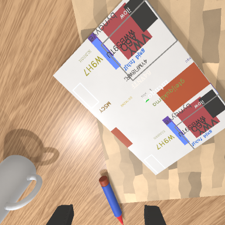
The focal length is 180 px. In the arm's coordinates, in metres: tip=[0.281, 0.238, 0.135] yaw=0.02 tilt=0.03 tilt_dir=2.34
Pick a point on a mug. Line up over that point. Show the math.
Mug: at (5, 190)
Going straight down, the gripper lands at: (122, 106)
Error right in the picture ≈ -0.184 m
Error up in the picture ≈ -0.121 m
Picture right, in the arm's axes = (cos(yaw), sin(yaw)) = (cos(0.02), sin(0.02)) = (1.000, 0.020)
Picture up, in the arm's axes = (-sin(yaw), cos(yaw)) = (-0.020, 1.000)
Move = error right × picture right + error up × picture up = -0.184 × (1.000, 0.020) + (-0.121) × (-0.020, 1.000) = (-0.182, -0.125) m
New position = tip + move = (0.281, 0.238) + (-0.182, -0.125) = (0.099, 0.113) m
Length of the move = √((-0.182)² + (-0.125)²) = 0.221 m
Already lined up (within 0.02 m)? 0.221 ≥ 0.02, so no
